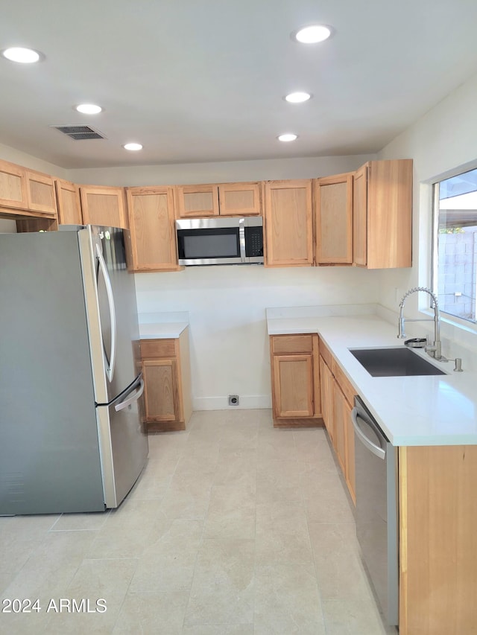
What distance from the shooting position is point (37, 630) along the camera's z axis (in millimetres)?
1900

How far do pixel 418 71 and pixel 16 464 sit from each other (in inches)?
120

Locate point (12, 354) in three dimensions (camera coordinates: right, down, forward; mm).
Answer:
(-1325, 218, 2621)

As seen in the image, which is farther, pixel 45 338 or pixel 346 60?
pixel 45 338

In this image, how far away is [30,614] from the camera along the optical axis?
1994 millimetres

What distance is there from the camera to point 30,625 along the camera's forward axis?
1931 millimetres

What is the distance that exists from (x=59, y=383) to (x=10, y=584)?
40.3 inches

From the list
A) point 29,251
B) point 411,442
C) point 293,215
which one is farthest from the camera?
point 293,215

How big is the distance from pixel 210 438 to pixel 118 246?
181cm

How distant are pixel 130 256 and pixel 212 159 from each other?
4.49ft

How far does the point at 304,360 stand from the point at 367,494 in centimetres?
181

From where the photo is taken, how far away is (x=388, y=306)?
12.5 ft

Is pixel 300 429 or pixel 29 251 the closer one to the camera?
pixel 29 251

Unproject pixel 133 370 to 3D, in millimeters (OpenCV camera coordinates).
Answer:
(-719, 363, 3072)

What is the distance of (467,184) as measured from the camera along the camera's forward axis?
8.05 ft

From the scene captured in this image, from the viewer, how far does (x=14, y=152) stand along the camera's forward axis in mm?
3207

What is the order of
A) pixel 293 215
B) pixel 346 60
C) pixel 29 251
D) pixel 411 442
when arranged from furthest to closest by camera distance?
pixel 293 215, pixel 29 251, pixel 346 60, pixel 411 442

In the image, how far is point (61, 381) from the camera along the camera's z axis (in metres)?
2.64

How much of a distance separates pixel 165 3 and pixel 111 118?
4.22 ft

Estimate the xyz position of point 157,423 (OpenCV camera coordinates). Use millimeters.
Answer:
(-716, 944, 3965)

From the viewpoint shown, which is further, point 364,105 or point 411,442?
point 364,105

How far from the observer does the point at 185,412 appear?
13.1 ft

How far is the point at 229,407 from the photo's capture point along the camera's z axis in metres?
4.43
